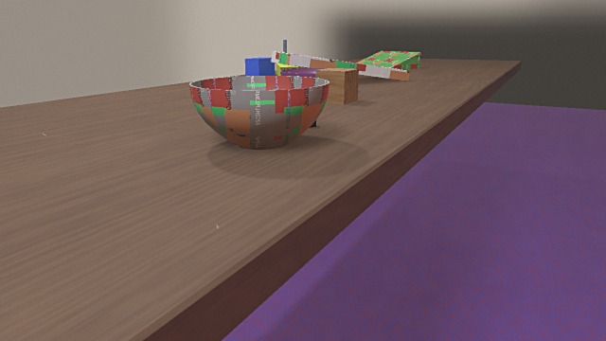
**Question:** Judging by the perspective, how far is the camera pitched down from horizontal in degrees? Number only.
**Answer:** 17

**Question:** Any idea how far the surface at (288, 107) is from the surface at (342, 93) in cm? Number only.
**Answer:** 27.5

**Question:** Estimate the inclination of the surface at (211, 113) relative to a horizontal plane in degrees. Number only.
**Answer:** 67

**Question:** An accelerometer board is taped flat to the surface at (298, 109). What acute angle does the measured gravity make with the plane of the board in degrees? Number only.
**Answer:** 18

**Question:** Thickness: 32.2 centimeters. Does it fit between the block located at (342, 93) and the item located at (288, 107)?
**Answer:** Nope

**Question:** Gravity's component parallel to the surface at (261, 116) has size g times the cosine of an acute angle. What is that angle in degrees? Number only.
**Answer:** 22

